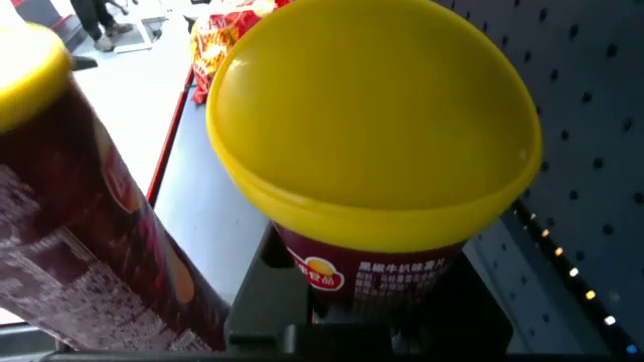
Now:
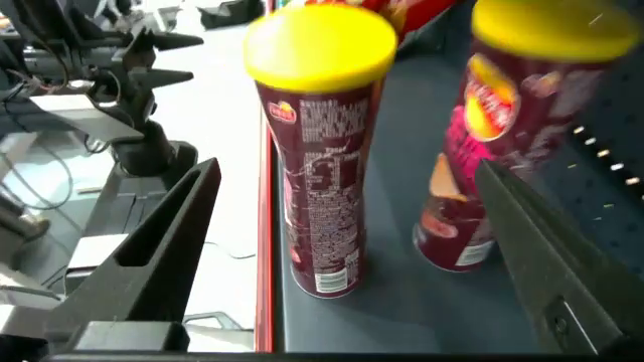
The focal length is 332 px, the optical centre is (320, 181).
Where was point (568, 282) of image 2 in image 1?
on the gripper
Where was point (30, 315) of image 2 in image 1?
out of view
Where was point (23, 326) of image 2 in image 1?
out of view
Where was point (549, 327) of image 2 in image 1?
on the gripper
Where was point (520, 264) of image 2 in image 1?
on the gripper
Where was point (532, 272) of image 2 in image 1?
on the gripper
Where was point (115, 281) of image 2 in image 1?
on the gripper
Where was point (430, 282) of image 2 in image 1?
out of view
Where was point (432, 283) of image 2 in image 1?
out of view
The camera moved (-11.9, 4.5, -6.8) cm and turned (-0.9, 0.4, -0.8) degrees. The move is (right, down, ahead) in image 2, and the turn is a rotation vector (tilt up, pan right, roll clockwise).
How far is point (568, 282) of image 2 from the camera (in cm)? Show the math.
Same point in image 1: it moves with the camera, so can't triangulate
Depth ~ 7.4 cm
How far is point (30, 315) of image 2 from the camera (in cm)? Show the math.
Same point in image 1: out of view, so can't triangulate
Depth ~ 41.3 cm
